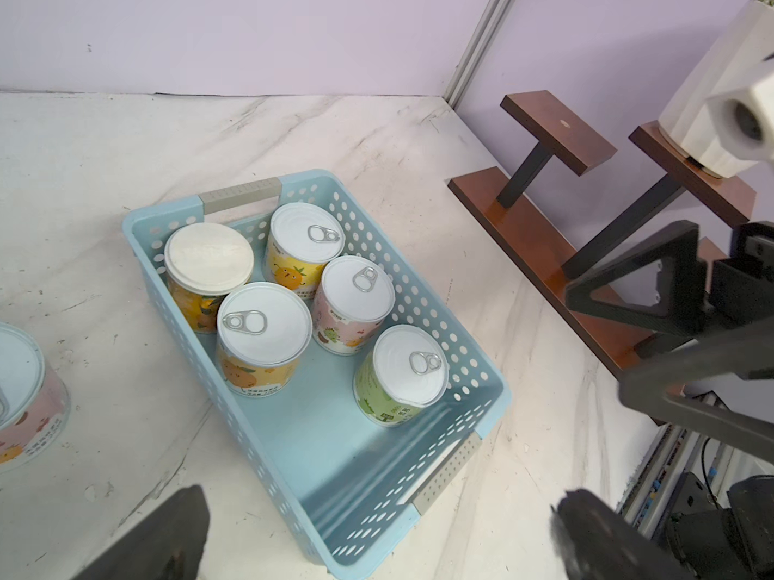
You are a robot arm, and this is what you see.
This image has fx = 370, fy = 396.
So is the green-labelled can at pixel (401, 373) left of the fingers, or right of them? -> I'd say right.
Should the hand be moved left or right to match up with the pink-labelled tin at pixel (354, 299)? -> For the pink-labelled tin at pixel (354, 299), it's left.
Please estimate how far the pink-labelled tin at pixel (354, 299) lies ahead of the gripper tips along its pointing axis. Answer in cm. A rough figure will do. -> Close to 25 centimetres.
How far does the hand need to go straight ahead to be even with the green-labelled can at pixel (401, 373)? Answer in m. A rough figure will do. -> 0.20 metres in the pointing direction.
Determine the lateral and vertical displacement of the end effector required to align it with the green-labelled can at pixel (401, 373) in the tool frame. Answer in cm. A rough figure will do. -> It's 1 centimetre right and 11 centimetres down.
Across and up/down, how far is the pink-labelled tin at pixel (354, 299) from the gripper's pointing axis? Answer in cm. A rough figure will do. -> Go 3 centimetres left and 7 centimetres down.
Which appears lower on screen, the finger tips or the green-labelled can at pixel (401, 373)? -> The finger tips are lower in the photo.
